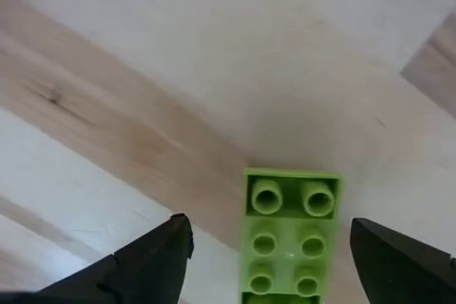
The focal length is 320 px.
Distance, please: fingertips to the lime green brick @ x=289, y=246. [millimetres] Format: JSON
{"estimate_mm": 8}
